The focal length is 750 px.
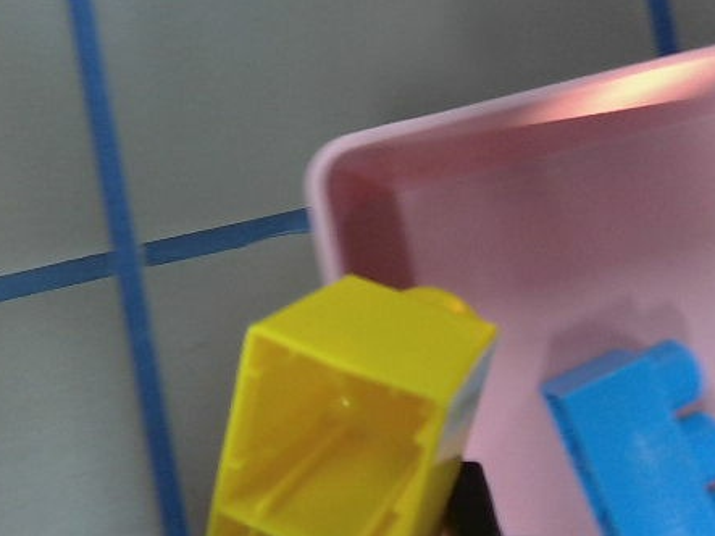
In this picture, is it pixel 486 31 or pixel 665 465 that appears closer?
pixel 665 465

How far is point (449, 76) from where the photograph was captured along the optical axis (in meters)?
0.32

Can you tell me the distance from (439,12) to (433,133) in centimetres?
12.0

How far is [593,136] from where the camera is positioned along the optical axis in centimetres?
31.0

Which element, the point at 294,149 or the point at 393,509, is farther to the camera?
the point at 294,149

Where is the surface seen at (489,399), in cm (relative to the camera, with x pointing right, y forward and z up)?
(5.6, 31.8, -5.5)

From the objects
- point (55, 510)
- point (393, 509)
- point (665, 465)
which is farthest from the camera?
point (55, 510)

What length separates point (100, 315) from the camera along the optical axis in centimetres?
31.2

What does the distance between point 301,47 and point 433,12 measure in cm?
6.0

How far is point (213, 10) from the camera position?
0.32 m

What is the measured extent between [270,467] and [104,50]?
0.782 feet

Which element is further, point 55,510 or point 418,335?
point 55,510

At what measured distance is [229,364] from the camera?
315mm

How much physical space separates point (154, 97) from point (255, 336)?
0.22 meters

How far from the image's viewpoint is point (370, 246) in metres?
0.32

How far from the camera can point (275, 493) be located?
0.429ft

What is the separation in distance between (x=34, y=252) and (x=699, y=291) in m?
0.28

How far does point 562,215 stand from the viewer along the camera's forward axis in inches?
12.56

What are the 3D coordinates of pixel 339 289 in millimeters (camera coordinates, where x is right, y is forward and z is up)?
(-3, 146, -4)

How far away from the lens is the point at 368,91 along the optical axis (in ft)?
1.05

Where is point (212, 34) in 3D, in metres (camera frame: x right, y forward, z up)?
(-0.062, 0.317, 0.100)

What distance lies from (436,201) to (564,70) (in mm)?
82

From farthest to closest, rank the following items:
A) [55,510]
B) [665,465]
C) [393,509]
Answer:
[55,510]
[665,465]
[393,509]
